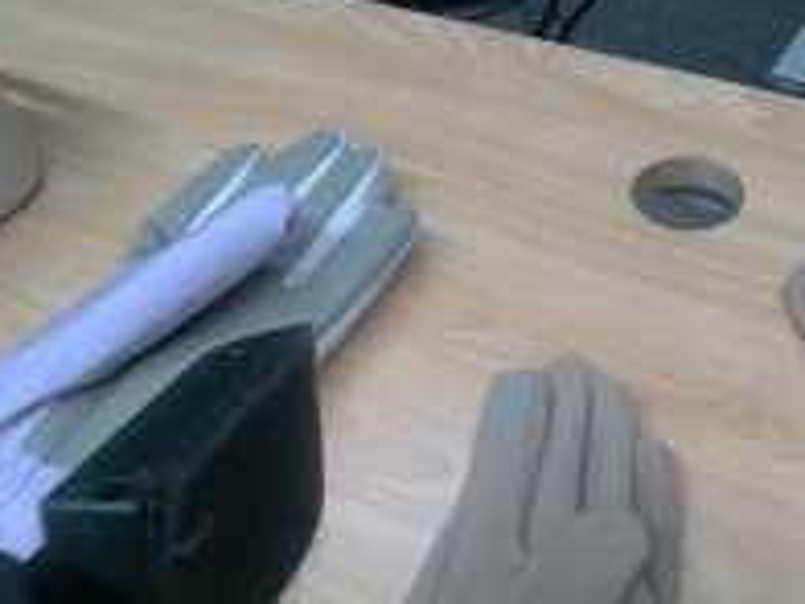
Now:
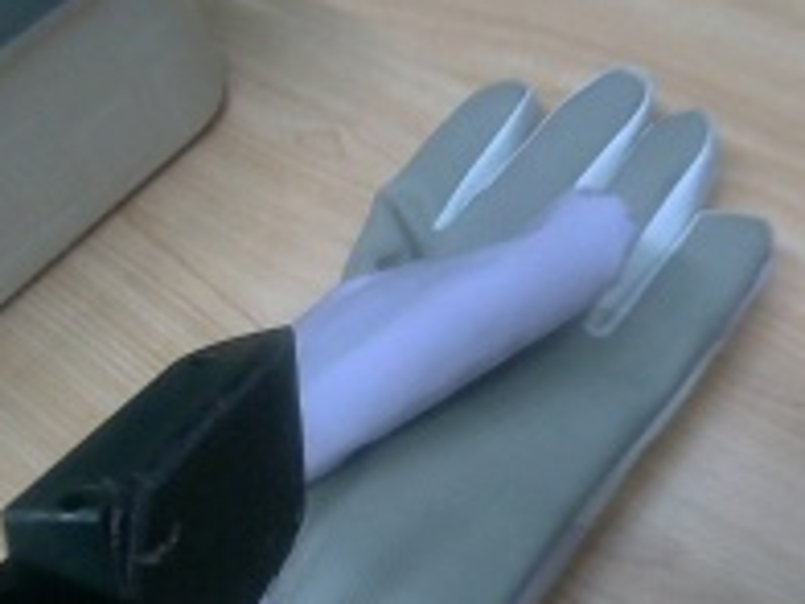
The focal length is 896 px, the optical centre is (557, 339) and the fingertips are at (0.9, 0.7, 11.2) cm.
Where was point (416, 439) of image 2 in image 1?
[159, 357]
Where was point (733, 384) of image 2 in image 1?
[399, 318]
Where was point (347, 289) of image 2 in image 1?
[114, 272]
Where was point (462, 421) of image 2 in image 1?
[191, 343]
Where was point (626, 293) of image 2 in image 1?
[312, 259]
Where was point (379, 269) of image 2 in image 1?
[136, 258]
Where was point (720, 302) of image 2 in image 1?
[375, 259]
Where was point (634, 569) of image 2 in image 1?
[325, 435]
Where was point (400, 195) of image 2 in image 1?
[161, 219]
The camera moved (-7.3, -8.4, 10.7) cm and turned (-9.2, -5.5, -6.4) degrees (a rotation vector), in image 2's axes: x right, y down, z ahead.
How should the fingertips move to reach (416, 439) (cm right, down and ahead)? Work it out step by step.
Match in image 1: (159, 357)
Lens distortion: small
Corrected for the turn = (159, 357) rotated by (9.2, 5.5, 6.4) degrees = (262, 176)
Disparity in y = 176 − 439 = -263 px
Pixels from centre = 176 − 339 = -163 px
Depth = (focal length × move down − pixels from centre × move ahead) ÷ disparity = (896 × (-8.4) − (-163) × 10.7) ÷ (-263) = (-7526.4 − (-1744.1)) ÷ (-263) = -5782.3 ÷ (-263) = 22.0 cm
Right of the camera = (x − centre x) × depth ÷ focal length = (416 − 557) × 22.0 ÷ 896 = -3.5 cm
Down from the camera = (y − centre y) × depth ÷ focal length = (439 − 339) × 22.0 ÷ 896 = 2.5 cm
From the fingertips = (right, down, depth) − fingertips = (-3.5, 2.5, 22.0) − (0.9, 0.7, 11.2) = (-4.4, 1.8, 10.8) cm
Would closing now pinch that exact spot? no
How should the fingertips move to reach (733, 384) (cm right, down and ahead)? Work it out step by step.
Match in image 1: (399, 318)
Lens distortion: small
Corrected for the turn = (399, 318) rotated by (9.2, 5.5, 6.4) degrees = (496, 161)
Disparity in x = 496 − 733 = -237 px
Pixels from centre = 496 − 557 = -61 px
Depth = (focal length × move right − pixels from centre × move ahead) ÷ disparity = (896 × (-7.3) − (-61) × 10.7) ÷ (-237) = (-6540.8 − (-652.7)) ÷ (-237) = -5888.1 ÷ (-237) = 24.8 cm
Right of the camera = (x − centre x) × depth ÷ focal length = (733 − 557) × 24.8 ÷ 896 = 4.9 cm
Down from the camera = (y − centre y) × depth ÷ focal length = (384 − 339) × 24.8 ÷ 896 = 1.2 cm
From the fingertips = (right, down, depth) − fingertips = (4.9, 1.2, 24.8) − (0.9, 0.7, 11.2) = (4.0, 0.5, 13.6) cm
Would closing now pinch that exact spot? no
